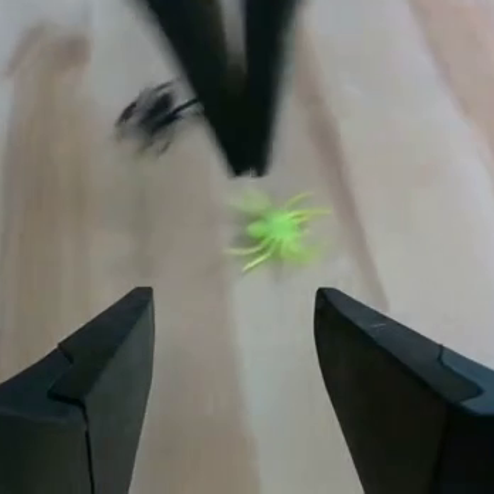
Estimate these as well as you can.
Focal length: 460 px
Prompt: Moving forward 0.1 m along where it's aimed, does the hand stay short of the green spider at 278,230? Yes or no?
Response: No.

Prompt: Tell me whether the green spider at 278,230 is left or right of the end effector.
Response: Right.

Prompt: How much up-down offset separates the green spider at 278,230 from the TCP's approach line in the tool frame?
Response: Up by 0.004 m.

